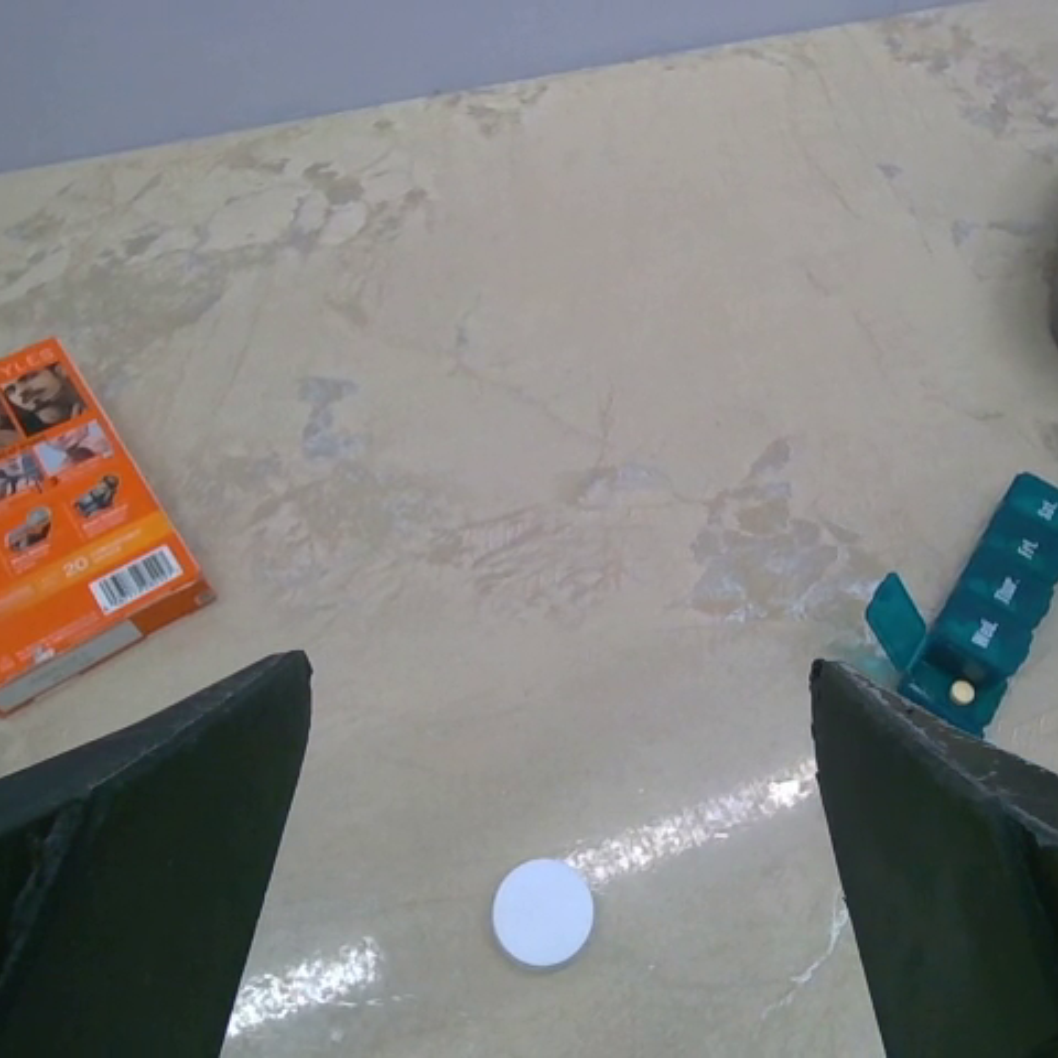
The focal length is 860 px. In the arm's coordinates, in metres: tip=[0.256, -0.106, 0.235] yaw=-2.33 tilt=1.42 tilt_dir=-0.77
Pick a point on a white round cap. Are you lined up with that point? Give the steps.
White round cap: at (543, 909)
Where the gripper would land, going straight down: (557, 904)
Offset right in the picture ≈ -0.006 m
Offset up in the picture ≈ -0.001 m
Picture right, in the arm's axes = (cos(yaw), sin(yaw)) = (cos(-2.33), sin(-2.33)) = (-0.688, -0.725)
Picture up, in the arm's axes = (-sin(yaw), cos(yaw)) = (0.725, -0.688)
Move = offset right × picture right + offset up × picture up = -0.006 × (-0.688, -0.725) + (-0.001) × (0.725, -0.688) = (0.003, 0.005) m
Goal = tip + move = (0.256, -0.106) + (0.003, 0.005) = (0.259, -0.101) m
Length of the move = √(0.003² + 0.005²) = 0.006 m
Lined up (within 0.02 m)? 0.006 < 0.02, so yes
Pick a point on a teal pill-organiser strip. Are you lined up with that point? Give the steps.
Teal pill-organiser strip: at (999, 600)
Where the gripper would land, going straight down: (557, 904)
Offset right in the picture ≈ 0.201 m
Offset up in the picture ≈ 0.128 m
Picture right, in the arm's axes = (cos(yaw), sin(yaw)) = (cos(-2.33), sin(-2.33)) = (-0.688, -0.725)
Picture up, in the arm's axes = (-sin(yaw), cos(yaw)) = (0.725, -0.688)
Move = offset right × picture right + offset up × picture up = 0.201 × (-0.688, -0.725) + 0.128 × (0.725, -0.688) = (-0.045, -0.234) m
Goal = tip + move = (0.256, -0.106) + (-0.045, -0.234) = (0.211, -0.340) m
Length of the move = √((-0.045)² + (-0.234)²) = 0.238 m
Lined up (within 0.02 m)? 0.238 ≥ 0.02, so no
